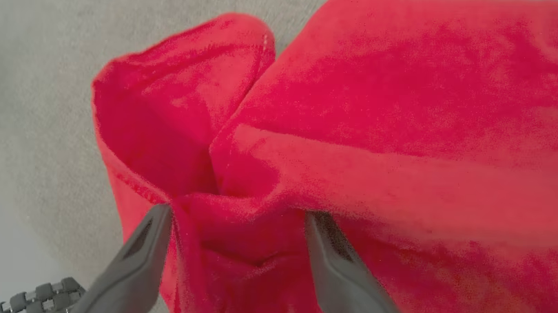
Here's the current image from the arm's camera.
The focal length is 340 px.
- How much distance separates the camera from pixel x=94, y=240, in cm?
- It's roughly 22.6 centimeters from the lens.
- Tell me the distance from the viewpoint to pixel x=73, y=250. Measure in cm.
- Somewhere near 23.3 centimeters.
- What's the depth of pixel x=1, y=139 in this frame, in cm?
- Around 27.4 centimeters.
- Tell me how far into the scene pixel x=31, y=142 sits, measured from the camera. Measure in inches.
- 10.2 inches from the camera.
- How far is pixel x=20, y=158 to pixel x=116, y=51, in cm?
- Best guess: 12.6 centimeters.
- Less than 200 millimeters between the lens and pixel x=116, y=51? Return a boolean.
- false
